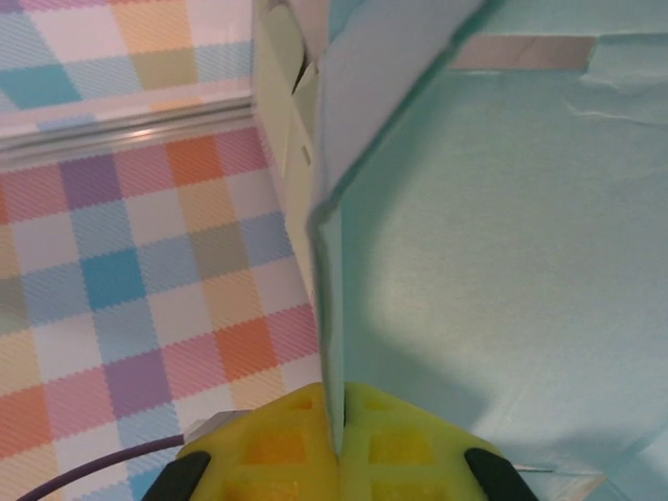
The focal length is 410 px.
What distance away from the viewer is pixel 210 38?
58.1cm

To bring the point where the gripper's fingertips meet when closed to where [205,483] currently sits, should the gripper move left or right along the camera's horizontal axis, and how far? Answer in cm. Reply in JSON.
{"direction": "left", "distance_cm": 1.9}

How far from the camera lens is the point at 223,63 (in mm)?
642

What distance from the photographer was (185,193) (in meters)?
0.726

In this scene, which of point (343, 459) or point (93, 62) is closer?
point (343, 459)

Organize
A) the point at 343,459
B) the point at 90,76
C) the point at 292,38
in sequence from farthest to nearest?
the point at 90,76, the point at 292,38, the point at 343,459

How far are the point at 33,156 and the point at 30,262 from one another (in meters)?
0.179

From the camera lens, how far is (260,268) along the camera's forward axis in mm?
723

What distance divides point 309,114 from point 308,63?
0.089m

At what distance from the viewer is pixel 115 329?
65.6cm

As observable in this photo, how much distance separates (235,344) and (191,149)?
1.178 ft

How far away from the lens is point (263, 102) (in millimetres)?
492

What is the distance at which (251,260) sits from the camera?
2.375ft

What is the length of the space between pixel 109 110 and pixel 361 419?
747 mm

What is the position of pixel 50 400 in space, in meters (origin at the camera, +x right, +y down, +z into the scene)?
(-0.423, 0.225, 0.617)

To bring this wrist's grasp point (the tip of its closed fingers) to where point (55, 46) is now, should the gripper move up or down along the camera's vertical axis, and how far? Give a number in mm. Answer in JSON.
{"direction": "up", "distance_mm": 297}

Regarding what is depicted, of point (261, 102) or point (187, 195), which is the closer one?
point (261, 102)

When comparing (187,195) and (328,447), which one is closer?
(328,447)

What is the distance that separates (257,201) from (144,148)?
220 millimetres

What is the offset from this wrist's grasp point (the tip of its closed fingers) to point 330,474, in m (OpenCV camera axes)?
(-0.001, -0.003, -0.035)

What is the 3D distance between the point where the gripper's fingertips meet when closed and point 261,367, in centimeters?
62.6

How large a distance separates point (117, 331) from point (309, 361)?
317mm

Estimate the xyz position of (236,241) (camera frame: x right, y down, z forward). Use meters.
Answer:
(-0.164, -0.018, 0.726)

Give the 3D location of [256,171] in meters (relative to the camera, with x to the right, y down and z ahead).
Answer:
(-0.135, -0.149, 0.760)

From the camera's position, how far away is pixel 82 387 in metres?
0.629

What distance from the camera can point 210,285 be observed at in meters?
0.701

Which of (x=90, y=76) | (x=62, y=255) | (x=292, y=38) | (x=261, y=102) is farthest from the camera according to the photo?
(x=62, y=255)
